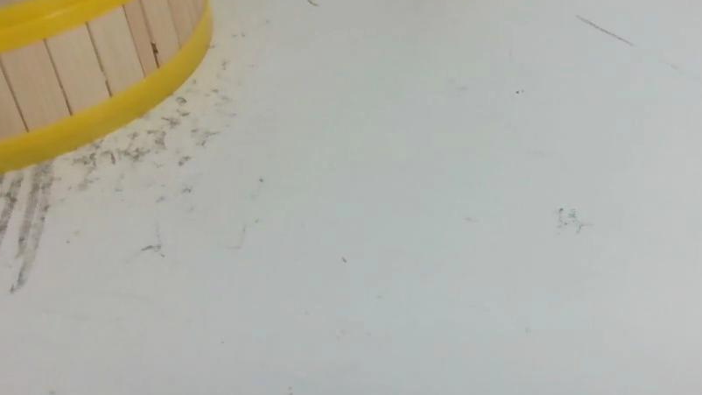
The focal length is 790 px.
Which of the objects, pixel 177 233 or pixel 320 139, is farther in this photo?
pixel 320 139

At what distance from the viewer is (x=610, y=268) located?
28.7 centimetres

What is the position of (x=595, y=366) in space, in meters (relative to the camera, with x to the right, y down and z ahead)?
(0.081, 0.056, 0.255)

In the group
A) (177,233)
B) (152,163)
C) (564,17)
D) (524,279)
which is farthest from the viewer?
(564,17)

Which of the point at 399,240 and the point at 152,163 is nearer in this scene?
the point at 399,240

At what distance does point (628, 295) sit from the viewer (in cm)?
27.6

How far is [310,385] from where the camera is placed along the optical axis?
0.260 m

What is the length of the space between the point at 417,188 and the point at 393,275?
5.0cm

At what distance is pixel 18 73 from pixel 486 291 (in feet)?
0.671

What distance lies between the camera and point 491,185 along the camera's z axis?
328 mm

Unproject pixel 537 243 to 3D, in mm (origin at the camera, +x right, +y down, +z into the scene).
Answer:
(72, 18, 301)

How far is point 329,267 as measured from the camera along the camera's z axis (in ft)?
0.986

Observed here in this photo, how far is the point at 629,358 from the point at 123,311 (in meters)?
0.177

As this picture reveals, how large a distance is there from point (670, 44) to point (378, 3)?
0.161 m

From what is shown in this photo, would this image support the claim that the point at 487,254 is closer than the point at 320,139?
Yes

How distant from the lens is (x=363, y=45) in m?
0.420

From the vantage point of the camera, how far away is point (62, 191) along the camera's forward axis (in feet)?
1.137

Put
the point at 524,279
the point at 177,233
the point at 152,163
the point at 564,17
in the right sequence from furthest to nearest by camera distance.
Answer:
the point at 564,17 > the point at 152,163 > the point at 177,233 > the point at 524,279

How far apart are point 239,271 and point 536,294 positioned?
4.34 inches

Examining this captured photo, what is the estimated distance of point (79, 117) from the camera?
14.24 inches

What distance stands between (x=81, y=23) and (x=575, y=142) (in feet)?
0.696

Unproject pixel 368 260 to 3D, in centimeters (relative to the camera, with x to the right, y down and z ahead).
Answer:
(0.6, 2.4, 30.1)

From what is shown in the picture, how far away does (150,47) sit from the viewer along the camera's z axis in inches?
14.81
